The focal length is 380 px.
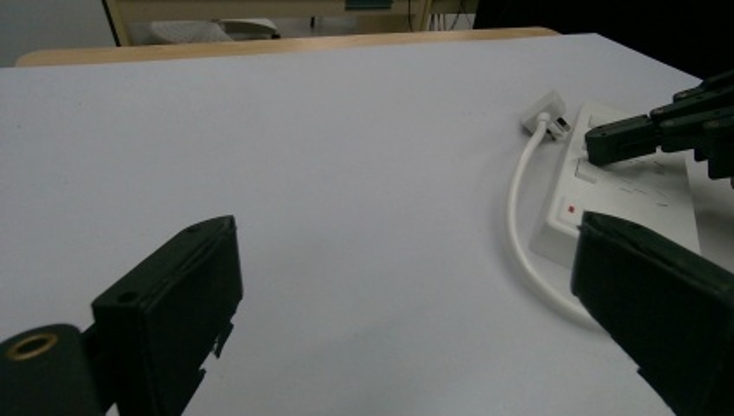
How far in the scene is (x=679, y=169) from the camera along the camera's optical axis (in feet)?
0.939

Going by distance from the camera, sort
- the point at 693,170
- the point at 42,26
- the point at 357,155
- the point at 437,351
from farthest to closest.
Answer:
1. the point at 42,26
2. the point at 693,170
3. the point at 357,155
4. the point at 437,351

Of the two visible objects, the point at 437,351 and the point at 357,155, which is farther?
the point at 357,155

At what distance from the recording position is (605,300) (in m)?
0.081

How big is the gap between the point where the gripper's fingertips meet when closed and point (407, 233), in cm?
12.1

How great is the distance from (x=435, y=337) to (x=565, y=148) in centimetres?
21.1

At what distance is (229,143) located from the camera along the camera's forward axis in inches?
10.95

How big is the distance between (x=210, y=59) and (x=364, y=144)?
0.662 feet

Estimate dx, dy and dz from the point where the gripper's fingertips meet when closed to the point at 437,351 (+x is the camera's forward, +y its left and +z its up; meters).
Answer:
(0.064, -0.023, -0.060)

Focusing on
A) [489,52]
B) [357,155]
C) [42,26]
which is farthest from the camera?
[42,26]

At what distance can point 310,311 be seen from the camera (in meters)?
0.185

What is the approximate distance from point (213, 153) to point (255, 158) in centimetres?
3.0

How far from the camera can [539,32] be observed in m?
0.643

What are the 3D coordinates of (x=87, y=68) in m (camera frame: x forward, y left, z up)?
(0.335, 0.252, 0.126)

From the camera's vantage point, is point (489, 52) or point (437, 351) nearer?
point (437, 351)

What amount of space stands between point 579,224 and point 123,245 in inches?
10.02

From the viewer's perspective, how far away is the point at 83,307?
17.0 centimetres

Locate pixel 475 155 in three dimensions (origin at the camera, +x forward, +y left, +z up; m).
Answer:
(0.308, -0.088, 0.044)

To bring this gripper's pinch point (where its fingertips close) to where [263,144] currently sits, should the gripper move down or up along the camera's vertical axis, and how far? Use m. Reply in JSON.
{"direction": "up", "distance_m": 0.055}

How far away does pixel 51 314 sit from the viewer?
166 millimetres

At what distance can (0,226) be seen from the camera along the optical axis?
19.8cm

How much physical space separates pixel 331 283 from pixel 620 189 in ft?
0.678

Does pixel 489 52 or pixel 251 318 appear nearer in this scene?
pixel 251 318

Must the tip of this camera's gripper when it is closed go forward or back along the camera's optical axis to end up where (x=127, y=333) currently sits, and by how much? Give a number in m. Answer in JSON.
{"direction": "back", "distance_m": 0.055}

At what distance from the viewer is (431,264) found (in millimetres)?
217

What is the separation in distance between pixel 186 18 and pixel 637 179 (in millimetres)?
1443

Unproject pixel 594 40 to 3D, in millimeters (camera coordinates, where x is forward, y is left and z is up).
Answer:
(612, -373, 275)
